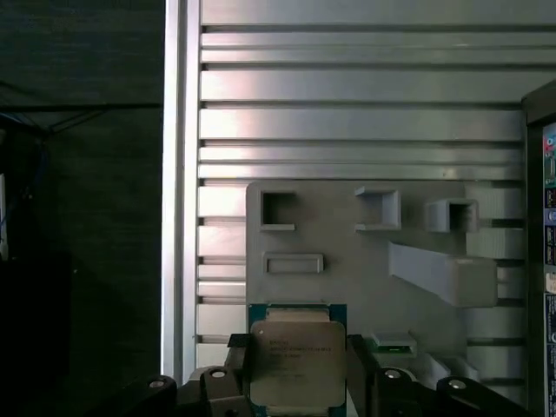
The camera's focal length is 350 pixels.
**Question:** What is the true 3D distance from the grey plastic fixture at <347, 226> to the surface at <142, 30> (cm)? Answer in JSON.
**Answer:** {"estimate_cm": 123.9}

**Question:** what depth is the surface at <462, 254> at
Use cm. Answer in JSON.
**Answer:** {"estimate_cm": 34.0}

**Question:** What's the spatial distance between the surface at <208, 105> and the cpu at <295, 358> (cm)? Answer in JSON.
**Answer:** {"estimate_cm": 28.1}

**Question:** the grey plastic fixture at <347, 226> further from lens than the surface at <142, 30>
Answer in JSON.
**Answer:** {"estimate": false}

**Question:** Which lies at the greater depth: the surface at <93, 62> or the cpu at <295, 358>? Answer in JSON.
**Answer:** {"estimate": "surface at <93, 62>"}

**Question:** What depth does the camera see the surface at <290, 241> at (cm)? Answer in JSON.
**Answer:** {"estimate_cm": 34.3}

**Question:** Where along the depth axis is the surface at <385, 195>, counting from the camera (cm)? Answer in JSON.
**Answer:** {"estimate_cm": 32.9}

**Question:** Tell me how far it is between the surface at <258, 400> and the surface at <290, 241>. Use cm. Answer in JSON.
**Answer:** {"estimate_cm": 20.0}

